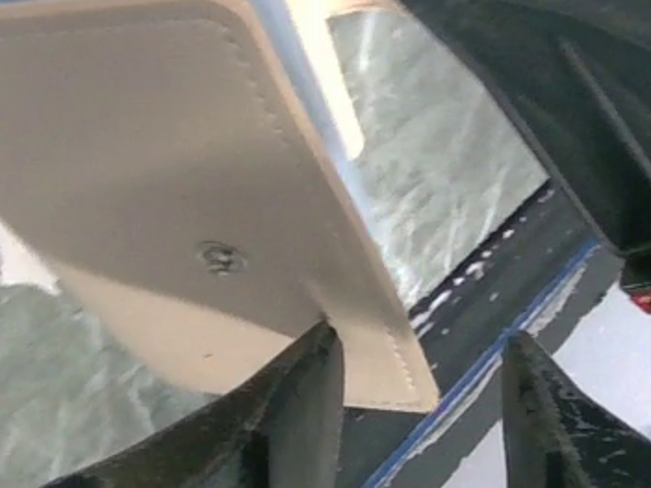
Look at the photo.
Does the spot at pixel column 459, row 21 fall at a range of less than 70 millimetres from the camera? no
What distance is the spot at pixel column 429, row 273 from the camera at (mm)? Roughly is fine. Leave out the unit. 293
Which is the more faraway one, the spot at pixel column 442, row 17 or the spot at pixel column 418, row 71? spot at pixel column 418, row 71
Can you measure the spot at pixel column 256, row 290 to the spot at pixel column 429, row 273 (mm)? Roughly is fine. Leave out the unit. 150
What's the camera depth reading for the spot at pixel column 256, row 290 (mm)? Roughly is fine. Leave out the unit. 152
